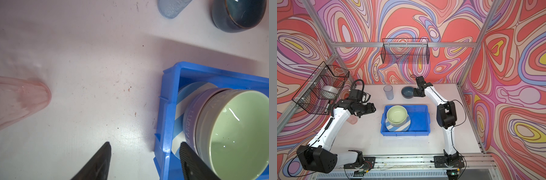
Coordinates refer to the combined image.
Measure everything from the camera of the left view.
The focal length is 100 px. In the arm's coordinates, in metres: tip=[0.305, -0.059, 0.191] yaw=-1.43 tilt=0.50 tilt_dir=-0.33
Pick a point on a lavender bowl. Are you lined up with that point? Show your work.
Lavender bowl: pixel (190, 114)
Where the gripper would land: (128, 109)
Gap right in the image ≈ 0.112 m
Gap up in the image ≈ 0.003 m
Image right, in the arm's axes = (cos(yaw), sin(yaw)) = (cos(-1.43), sin(-1.43)) = (0.140, -0.990)
Image up, in the arm's axes = (-sin(yaw), cos(yaw)) = (0.990, 0.140)
Move = gap right × image right + gap up × image up = 0.112 × (0.140, -0.990) + 0.003 × (0.990, 0.140) = (0.019, -0.110) m
New position = tip + move = (0.305, -0.059) + (0.019, -0.110) = (0.324, -0.169) m
Distance to move = √(0.019² + (-0.110)²) = 0.112 m
Lined up (within 0.02 m)? 0.112 ≥ 0.02, so no
